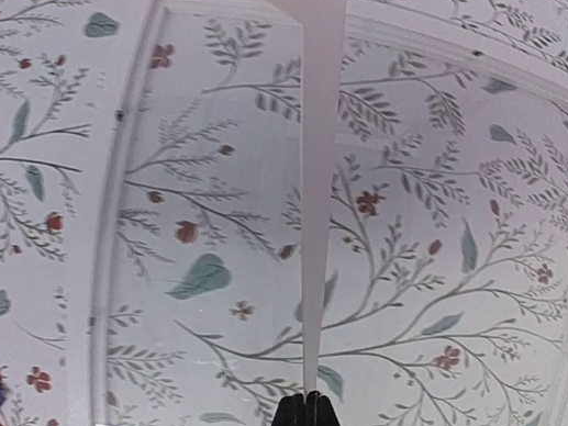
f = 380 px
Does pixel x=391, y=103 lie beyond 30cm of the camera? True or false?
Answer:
False
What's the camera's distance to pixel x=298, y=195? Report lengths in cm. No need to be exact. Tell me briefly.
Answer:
Pixel x=298, y=195 is at a depth of 19cm.
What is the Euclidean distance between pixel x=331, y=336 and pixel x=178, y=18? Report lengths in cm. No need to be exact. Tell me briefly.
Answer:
Going straight from pixel x=331, y=336 to pixel x=178, y=18 covers 20cm.
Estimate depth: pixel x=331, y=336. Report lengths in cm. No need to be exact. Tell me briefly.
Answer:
The range from the camera to pixel x=331, y=336 is 19cm.
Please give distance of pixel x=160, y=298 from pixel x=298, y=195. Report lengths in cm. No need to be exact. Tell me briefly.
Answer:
Going straight from pixel x=160, y=298 to pixel x=298, y=195 covers 9cm.
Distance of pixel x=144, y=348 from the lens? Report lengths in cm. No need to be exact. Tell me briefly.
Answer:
Seen from the camera, pixel x=144, y=348 lies at a depth of 18cm.
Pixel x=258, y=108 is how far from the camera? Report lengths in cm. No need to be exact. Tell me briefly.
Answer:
The depth of pixel x=258, y=108 is 20cm.
